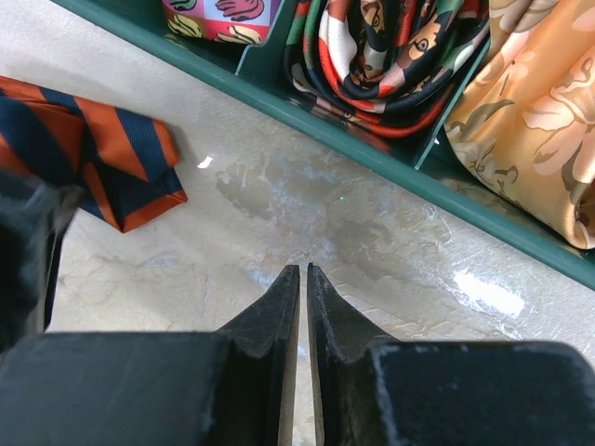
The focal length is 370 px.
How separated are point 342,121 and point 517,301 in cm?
12.8

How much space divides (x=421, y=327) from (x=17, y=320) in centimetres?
17.6

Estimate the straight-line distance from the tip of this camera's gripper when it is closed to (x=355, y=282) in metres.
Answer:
0.057

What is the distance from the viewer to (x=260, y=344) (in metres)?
0.073

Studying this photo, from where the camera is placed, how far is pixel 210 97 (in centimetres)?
19.4

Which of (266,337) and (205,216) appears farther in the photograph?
(205,216)

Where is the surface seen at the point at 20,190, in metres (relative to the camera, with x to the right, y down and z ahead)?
(-0.074, -0.010, 0.094)

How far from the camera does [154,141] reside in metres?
0.198

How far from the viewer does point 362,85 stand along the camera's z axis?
0.368ft

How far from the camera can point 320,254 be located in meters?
0.199

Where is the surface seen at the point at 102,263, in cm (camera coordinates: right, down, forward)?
(-13.4, 2.3, 24.1)

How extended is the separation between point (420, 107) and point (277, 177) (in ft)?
0.296

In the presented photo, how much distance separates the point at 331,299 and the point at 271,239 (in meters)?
0.103

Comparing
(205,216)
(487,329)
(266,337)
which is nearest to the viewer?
(266,337)

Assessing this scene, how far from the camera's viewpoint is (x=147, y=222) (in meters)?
0.224

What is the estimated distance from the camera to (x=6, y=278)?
4.46 inches

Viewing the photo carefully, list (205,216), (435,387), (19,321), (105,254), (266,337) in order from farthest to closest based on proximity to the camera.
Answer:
(105,254) → (205,216) → (19,321) → (266,337) → (435,387)

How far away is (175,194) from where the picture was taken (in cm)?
20.9

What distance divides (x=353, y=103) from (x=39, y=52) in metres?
0.211

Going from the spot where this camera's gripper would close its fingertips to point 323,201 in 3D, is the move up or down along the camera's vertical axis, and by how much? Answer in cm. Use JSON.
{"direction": "up", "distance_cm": 3.2}

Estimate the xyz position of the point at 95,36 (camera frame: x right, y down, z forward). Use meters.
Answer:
(-0.118, -0.108, 0.204)

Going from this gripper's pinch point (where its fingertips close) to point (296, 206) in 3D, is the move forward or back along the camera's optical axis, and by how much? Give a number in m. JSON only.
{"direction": "forward", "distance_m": 0.047}

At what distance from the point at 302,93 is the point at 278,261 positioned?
101mm

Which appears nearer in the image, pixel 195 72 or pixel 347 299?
pixel 195 72

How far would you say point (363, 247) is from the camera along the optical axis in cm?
19.2

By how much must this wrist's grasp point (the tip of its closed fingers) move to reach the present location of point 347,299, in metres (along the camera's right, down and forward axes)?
(0.025, 0.021, 0.051)

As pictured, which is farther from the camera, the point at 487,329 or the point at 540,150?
the point at 487,329
